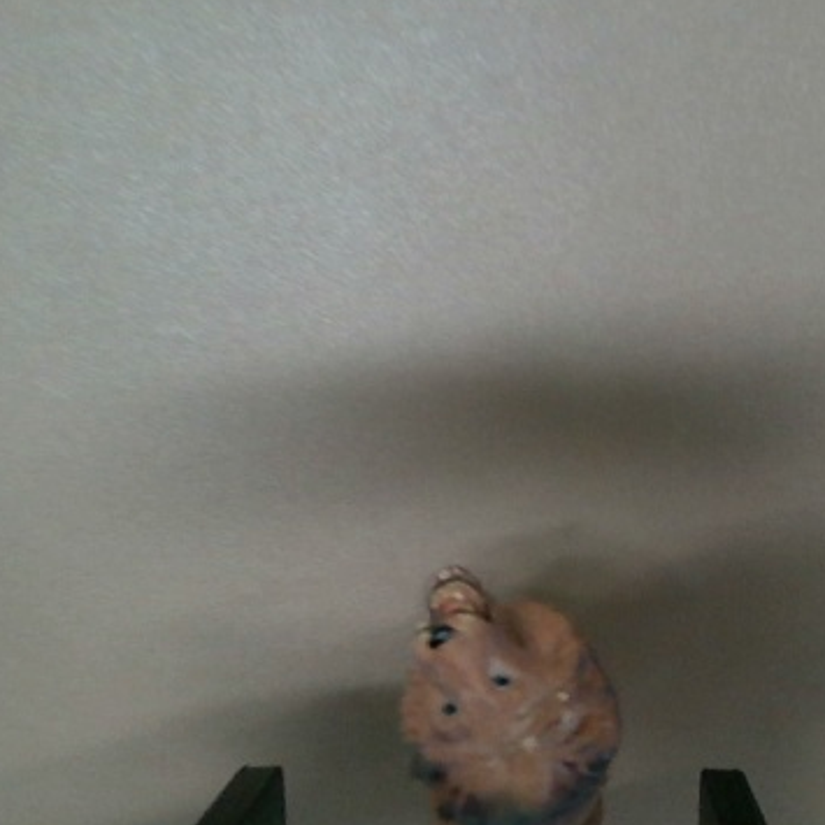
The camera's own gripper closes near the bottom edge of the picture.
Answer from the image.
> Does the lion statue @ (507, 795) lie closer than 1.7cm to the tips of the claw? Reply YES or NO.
NO.
